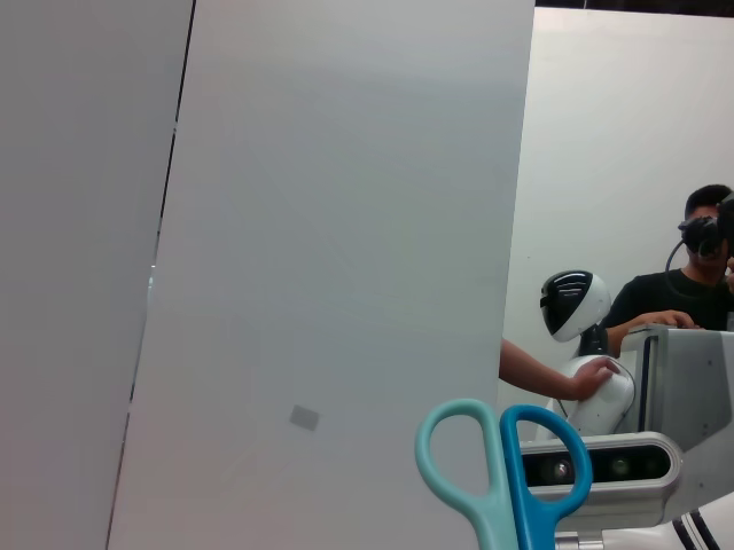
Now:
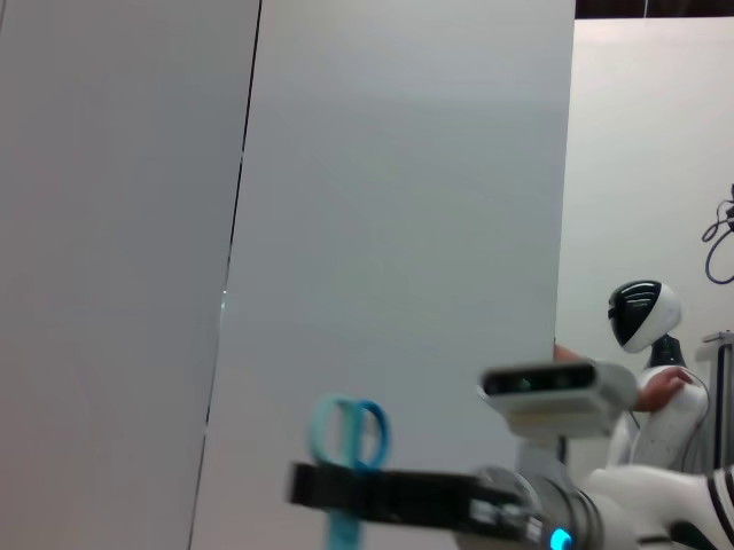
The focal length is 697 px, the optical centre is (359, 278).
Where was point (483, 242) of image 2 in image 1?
[432, 231]
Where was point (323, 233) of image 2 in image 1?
[263, 214]
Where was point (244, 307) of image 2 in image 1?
[174, 292]
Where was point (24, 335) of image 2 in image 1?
out of view
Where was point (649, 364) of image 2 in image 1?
[578, 354]
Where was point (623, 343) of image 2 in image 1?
[553, 332]
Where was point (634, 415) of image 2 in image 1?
[562, 403]
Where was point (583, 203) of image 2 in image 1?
[518, 191]
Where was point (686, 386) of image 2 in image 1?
[613, 376]
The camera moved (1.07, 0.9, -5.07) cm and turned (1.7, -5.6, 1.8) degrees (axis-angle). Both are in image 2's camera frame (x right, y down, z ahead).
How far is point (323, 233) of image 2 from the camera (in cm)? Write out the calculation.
Same point in image 1: (263, 214)
Lens distortion: small
Corrected for the turn = (263, 214) rotated by (-1.7, 5.6, -1.8) degrees = (330, 237)
Shift in x = 330 - 323 = 7 px, too small to triangulate
Estimated depth ≈ 85.7 cm
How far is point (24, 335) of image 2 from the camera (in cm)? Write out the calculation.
Same point in image 1: out of view, so can't triangulate
Estimated depth ≈ 54.6 cm
